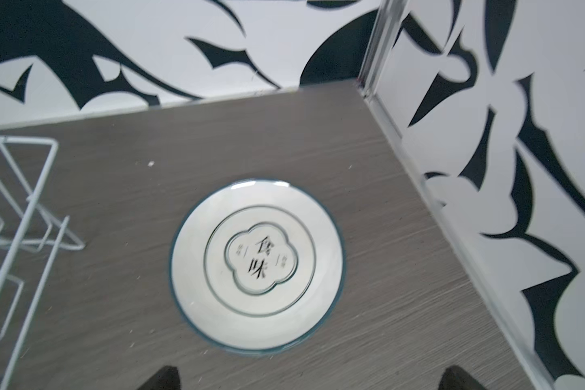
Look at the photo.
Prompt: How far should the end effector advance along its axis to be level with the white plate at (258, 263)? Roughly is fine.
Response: 0.21 metres

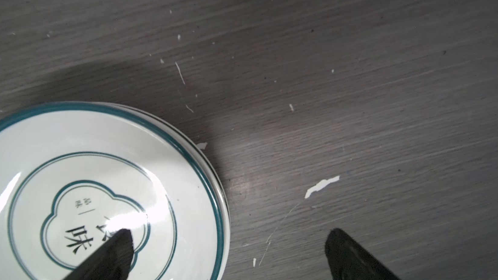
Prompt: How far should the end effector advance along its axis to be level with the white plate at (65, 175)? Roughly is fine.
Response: 0.04 metres

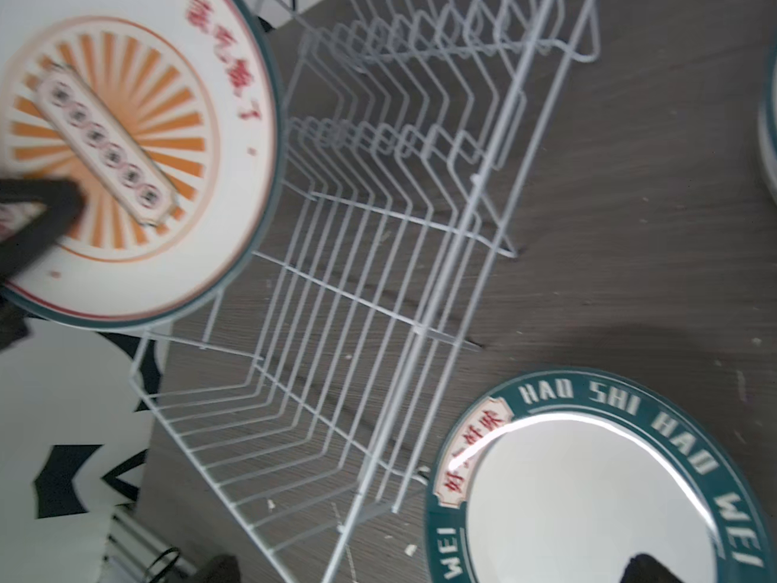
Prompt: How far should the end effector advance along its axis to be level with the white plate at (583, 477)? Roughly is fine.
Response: 0.11 metres

